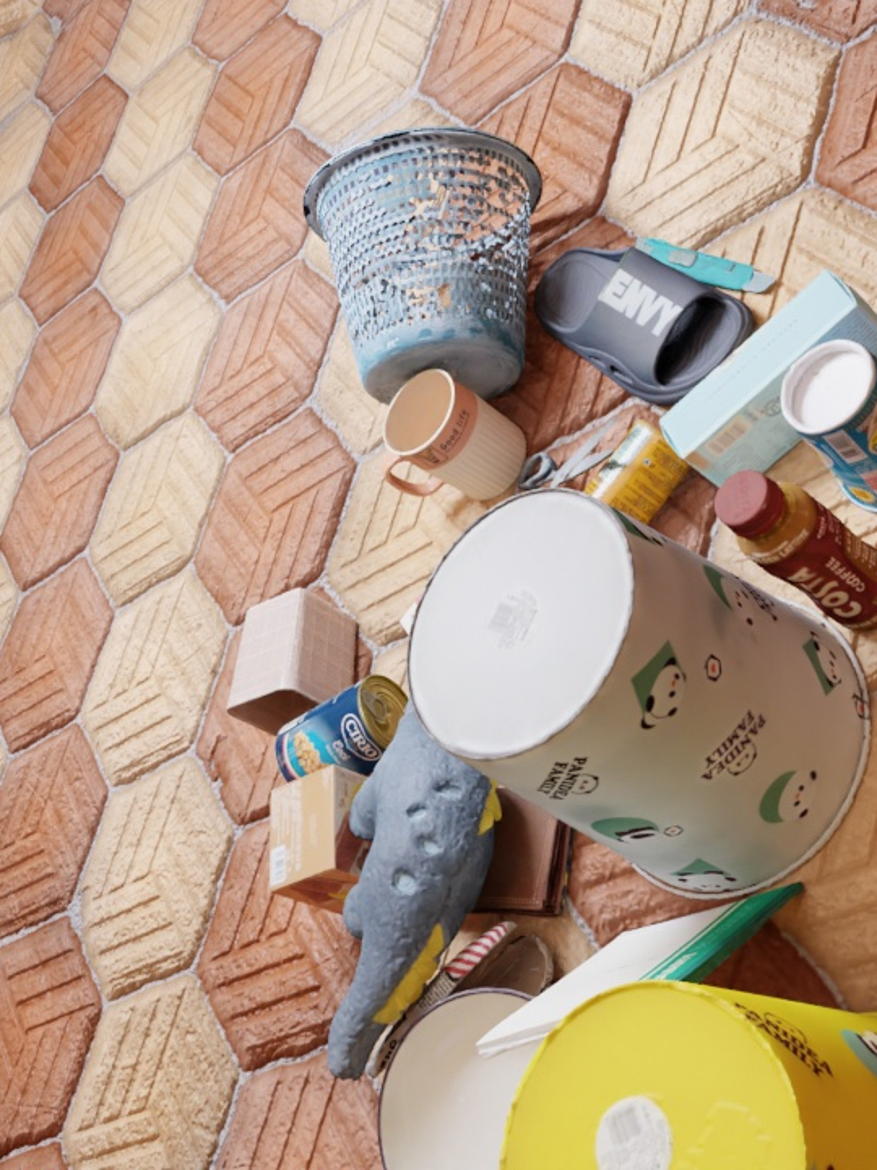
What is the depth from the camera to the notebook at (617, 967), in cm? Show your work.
Edge pixels: (478, 1051), (802, 887)
Actual size across the view ≈ 23.2 cm
Size in pixels = √((802 - 478)² + (1051 - 887)²) = 363 px
Focal length ≈ 1490 px
Depth = focal length × actual size / size in pixels = 1490 × 23.2 / 363 = 95.2 cm
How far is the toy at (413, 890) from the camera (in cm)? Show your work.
Edge pixels: (413, 705), (350, 1077)
Actual size across the view ≈ 29.2 cm
Size in pixels = √((413 - 350)² + (1077 - 705)²) = 377 px
Depth = focal length × actual size / size in pixels = 1490 × 29.2 / 377 = 115.4 cm
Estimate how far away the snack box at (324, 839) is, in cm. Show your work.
Edge pixels: (333, 766), (333, 912)
Actual size across the view ≈ 12.3 cm
Size in pixels = 912 - 766 = 146 px
Depth = focal length × actual size / size in pixels = 1490 × 12.3 / 146 = 125.5 cm
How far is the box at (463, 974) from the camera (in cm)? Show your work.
Edge pixels: (365, 1065), (554, 960)
Actual size across the view ≈ 16.1 cm
Size in pixels = √((554 - 365)² + (1065 - 960)²) = 216 px
Depth = focal length × actual size / size in pixels = 1490 × 16.1 / 216 = 111.1 cm
